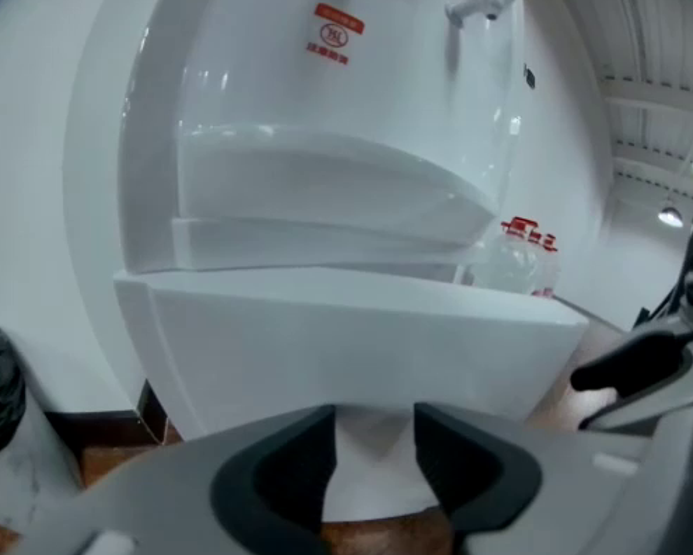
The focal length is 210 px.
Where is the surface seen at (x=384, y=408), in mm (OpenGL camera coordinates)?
(20, -70, -98)

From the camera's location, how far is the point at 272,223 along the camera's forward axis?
93 millimetres

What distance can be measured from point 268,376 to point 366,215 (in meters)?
0.10

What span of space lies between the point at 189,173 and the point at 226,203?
20 mm

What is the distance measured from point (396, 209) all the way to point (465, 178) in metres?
0.12

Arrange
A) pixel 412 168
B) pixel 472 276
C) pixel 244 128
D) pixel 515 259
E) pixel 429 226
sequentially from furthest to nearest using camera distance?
pixel 472 276
pixel 515 259
pixel 429 226
pixel 412 168
pixel 244 128

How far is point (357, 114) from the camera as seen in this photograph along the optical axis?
0.398 feet

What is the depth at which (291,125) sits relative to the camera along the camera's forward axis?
107 millimetres

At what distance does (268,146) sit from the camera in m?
0.07

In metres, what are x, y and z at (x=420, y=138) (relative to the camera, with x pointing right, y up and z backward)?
(0.056, 0.111, -0.146)

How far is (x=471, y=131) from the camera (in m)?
0.16

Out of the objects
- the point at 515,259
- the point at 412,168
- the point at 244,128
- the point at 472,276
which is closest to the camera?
the point at 244,128

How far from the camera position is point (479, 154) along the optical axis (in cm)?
16.6

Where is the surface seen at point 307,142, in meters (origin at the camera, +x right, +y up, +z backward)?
(-0.015, 0.051, -0.074)

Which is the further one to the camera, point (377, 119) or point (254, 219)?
point (377, 119)

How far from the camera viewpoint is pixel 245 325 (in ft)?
0.32

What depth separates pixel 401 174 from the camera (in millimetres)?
91

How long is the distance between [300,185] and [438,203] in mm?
77

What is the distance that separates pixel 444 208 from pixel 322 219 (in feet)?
0.24

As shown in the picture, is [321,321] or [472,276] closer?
[321,321]

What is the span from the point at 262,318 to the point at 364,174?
8.0 cm

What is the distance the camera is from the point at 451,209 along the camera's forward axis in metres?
0.12

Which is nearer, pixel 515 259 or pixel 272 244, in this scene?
pixel 272 244
